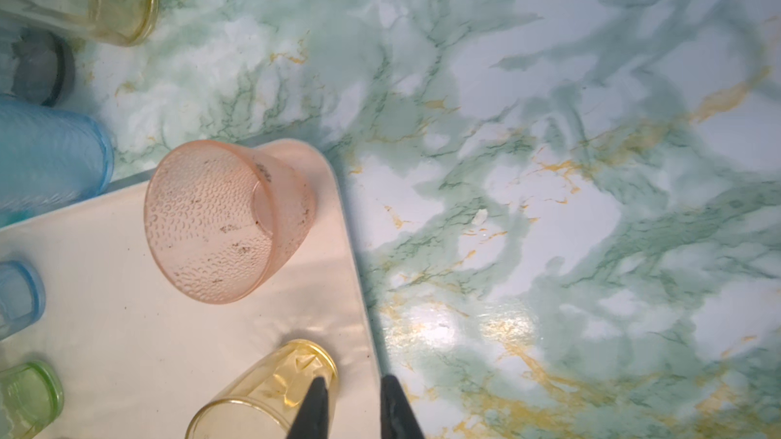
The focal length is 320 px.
fingertips to the tray located at (143,351) - 10.4 in
